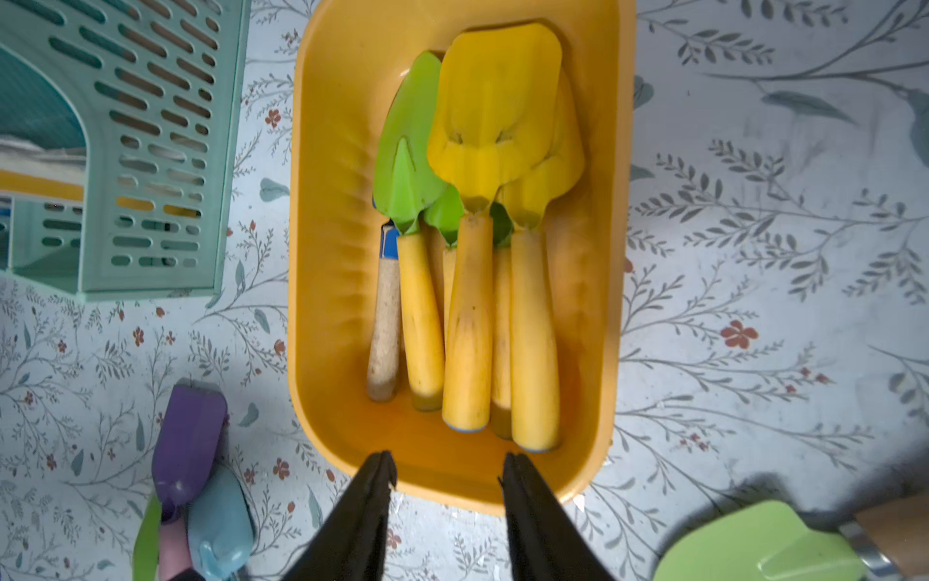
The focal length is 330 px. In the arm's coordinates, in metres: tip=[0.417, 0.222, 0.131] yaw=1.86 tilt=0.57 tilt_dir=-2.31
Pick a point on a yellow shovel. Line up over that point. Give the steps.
Yellow shovel: pixel (498, 77)
Spot straight below the gripper: (503, 384)
Offset right in the picture ≈ 0.001 m
Offset up in the picture ≈ 0.149 m
Picture right, in the arm's axes = (cos(yaw), sin(yaw)) = (cos(1.86), sin(1.86)) = (-0.285, 0.958)
Picture up, in the arm's axes = (-sin(yaw), cos(yaw)) = (-0.958, -0.285)
Move = offset right × picture right + offset up × picture up = 0.001 × (-0.285, 0.958) + 0.149 × (-0.958, -0.285) = (-0.143, -0.042) m
Goal = tip + move = (0.417, 0.222) + (-0.143, -0.042) = (0.274, 0.180) m
Length of the move = √((-0.143)² + (-0.042)²) = 0.149 m
Already lined up (within 0.02 m)? 0.149 ≥ 0.02, so no
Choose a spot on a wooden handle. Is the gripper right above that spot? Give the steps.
Wooden handle: pixel (533, 356)
Spot straight below the gripper: (503, 384)
Offset right in the picture ≈ 0.018 m
Offset up in the picture ≈ 0.020 m
Picture right, in the arm's axes = (cos(yaw), sin(yaw)) = (cos(1.86), sin(1.86)) = (-0.285, 0.958)
Picture up, in the arm's axes = (-sin(yaw), cos(yaw)) = (-0.958, -0.285)
Move = offset right × picture right + offset up × picture up = 0.018 × (-0.285, 0.958) + 0.020 × (-0.958, -0.285) = (-0.024, 0.012) m
Goal = tip + move = (0.417, 0.222) + (-0.024, 0.012) = (0.393, 0.234) m
Length of the move = √((-0.024)² + 0.012²) = 0.027 m
Lined up (within 0.02 m)? 0.027 ≥ 0.02, so no
